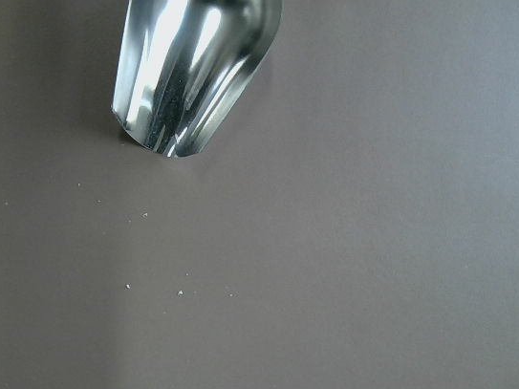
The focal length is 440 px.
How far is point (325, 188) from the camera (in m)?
0.336
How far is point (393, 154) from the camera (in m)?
0.338
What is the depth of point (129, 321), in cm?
33.4
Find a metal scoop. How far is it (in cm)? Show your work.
Pixel: (190, 72)
Opposite edges: (117, 62), (249, 82)
Apparent span = sqrt((249 - 117)**2 + (82 - 62)**2) = 134 px
Actual span ~ 9.2 cm
Depth = focal length * actual span / apparent span = 440 * 9.2 / 134 = 30.2 cm
